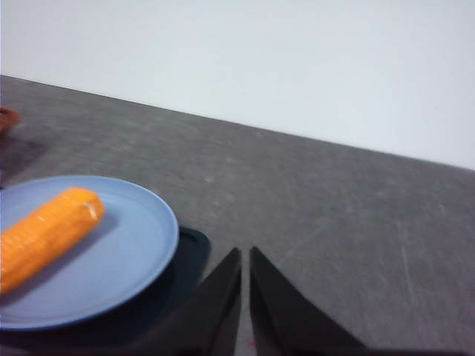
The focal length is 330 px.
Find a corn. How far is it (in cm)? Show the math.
Location: (52, 229)
Endpoints: (28, 215), (57, 257)
Apparent size = √((57 - 28)² + (257 - 215)²) = 51 px
Physical size ≈ 4.3 cm
Distance from the camera = focal length · physical size / apparent size = 330 · 4.3 / 51 = 27.8 cm
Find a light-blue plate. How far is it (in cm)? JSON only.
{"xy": [129, 248], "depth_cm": 33.3}
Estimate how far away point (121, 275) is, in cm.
30.1
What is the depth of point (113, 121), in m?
0.636
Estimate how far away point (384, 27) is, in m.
0.614
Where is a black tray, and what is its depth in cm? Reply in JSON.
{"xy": [117, 328], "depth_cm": 25.9}
